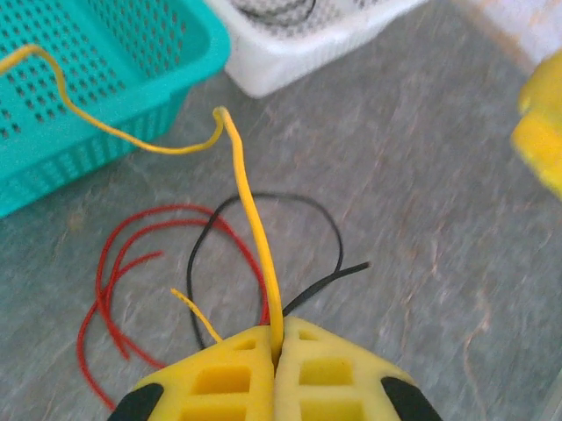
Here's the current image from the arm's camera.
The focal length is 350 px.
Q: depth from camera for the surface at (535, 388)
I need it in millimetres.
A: 302
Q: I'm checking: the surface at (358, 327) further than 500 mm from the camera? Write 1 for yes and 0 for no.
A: 0
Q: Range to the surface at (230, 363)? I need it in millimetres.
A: 71
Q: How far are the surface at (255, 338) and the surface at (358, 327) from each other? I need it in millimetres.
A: 226
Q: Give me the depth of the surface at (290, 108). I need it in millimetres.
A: 350
